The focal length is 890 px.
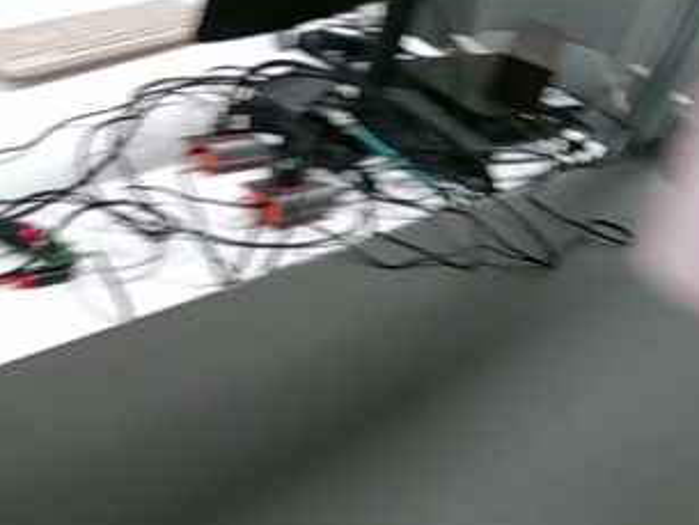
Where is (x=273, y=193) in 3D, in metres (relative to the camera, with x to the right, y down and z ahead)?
(-0.082, -0.073, 0.956)

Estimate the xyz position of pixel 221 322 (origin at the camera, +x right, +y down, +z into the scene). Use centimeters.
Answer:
(-11.3, 5.2, 76.8)

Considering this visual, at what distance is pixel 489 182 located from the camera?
3.698 ft

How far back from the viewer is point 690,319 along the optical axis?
1034 millimetres

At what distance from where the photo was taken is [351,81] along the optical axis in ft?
3.74

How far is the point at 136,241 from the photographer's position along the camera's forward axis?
832 mm

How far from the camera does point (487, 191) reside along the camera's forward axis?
3.660ft

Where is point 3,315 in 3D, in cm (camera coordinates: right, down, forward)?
(-28.0, 4.2, 69.4)

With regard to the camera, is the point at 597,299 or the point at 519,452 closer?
the point at 519,452

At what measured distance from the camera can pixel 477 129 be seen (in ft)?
4.01

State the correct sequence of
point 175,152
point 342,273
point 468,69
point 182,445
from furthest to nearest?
point 468,69
point 175,152
point 342,273
point 182,445

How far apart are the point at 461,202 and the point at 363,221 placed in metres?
0.15

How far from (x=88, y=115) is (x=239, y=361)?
1.394 ft

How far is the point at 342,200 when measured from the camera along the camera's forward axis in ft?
3.28

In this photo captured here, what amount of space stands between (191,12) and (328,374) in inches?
30.60

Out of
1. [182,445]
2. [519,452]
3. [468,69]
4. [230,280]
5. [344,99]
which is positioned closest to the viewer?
[182,445]

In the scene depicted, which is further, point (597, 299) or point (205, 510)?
point (597, 299)

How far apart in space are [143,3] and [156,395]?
2.735ft

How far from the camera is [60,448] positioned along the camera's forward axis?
59.8 centimetres

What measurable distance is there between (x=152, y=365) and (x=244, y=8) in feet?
1.34

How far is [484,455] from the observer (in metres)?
0.73

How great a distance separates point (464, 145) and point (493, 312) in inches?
11.56

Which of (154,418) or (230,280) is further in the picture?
(230,280)
